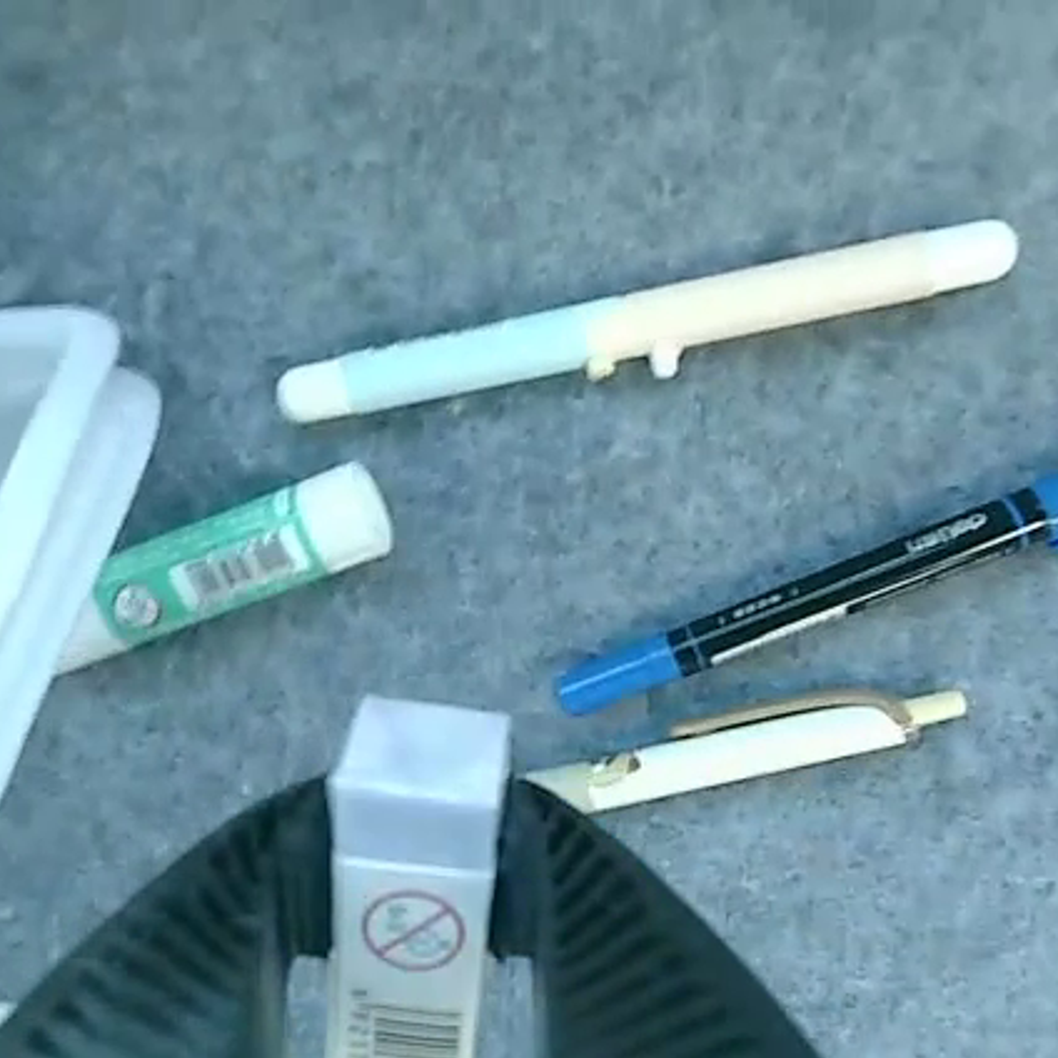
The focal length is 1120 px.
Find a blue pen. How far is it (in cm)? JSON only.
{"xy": [894, 555], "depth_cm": 22.0}
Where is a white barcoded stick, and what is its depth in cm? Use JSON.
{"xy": [397, 1049], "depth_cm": 13.0}
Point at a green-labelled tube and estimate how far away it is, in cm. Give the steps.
Position in the image: (233, 570)
Endpoints: (197, 523), (230, 609)
Size in the image = √((230 - 197)² + (609 - 523)²) = 92 px
Actual size ≈ 1.9 cm
Distance = focal length · actual size / size in the image = 1120 · 1.9 / 92 = 23.1 cm
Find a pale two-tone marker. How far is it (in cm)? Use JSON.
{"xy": [647, 323], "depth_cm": 21.5}
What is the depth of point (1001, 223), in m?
0.209
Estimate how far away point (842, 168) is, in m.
0.216
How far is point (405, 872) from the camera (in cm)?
11.8
